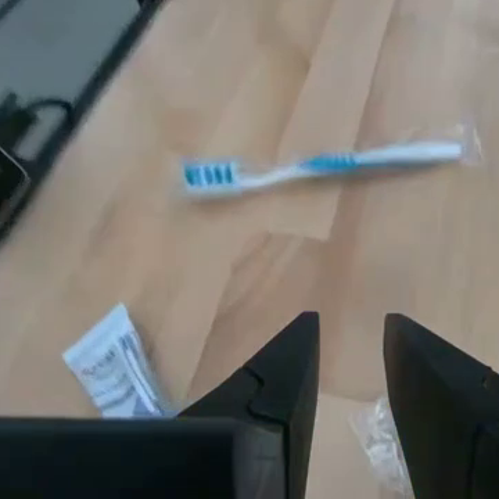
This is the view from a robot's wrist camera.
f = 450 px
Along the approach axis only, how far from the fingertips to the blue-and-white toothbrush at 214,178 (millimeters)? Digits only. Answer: 155
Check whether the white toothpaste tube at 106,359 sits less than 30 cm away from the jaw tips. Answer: Yes.
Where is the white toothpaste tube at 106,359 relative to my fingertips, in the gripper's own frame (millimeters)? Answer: left 106 / down 60 / forward 77
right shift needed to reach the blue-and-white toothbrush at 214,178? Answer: No.
